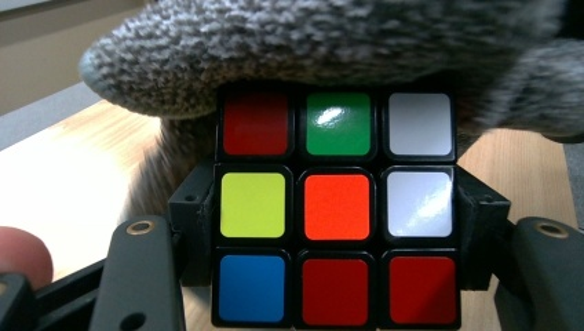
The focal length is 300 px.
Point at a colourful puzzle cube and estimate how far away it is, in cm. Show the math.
Location: (335, 207)
Opposite edges: (218, 205), (453, 208)
Size in the image = √((453 − 218)² + (208 − 205)²) = 235 px
Physical size ≈ 6.2 cm
Depth = focal length × physical size ÷ size in the image = 300 × 6.2 ÷ 235 = 7.9 cm
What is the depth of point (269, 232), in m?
0.080
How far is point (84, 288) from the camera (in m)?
0.069
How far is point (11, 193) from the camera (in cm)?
31.4
